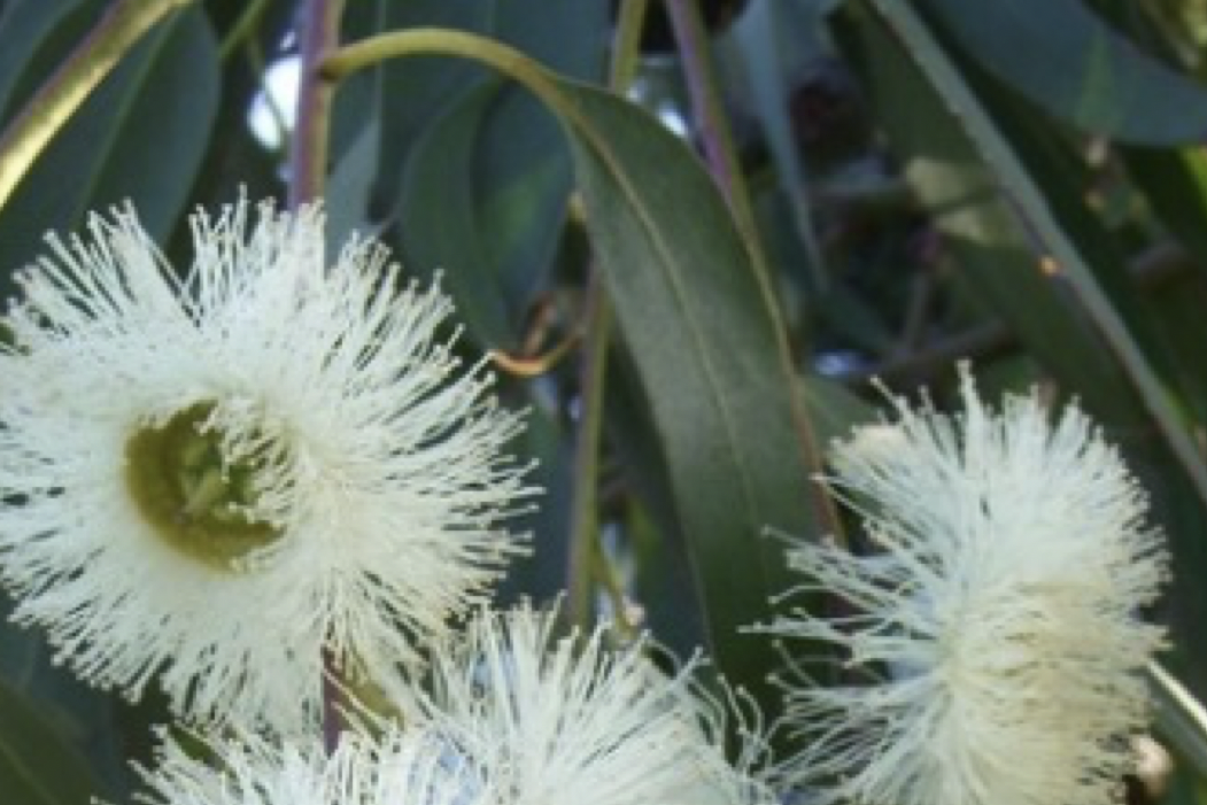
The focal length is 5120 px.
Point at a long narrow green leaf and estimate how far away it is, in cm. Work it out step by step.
Position in the image: (685, 340)
Endpoints: (516, 51), (761, 667)
Size in the image = √((761 - 516)² + (667 - 51)²) = 663 px
Actual size ≈ 6.4 cm
Depth = focal length · actual size / size in the image = 5120 · 6.4 / 663 = 49.4 cm
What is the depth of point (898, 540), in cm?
47.5
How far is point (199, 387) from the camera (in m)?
0.45
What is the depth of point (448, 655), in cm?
45.3
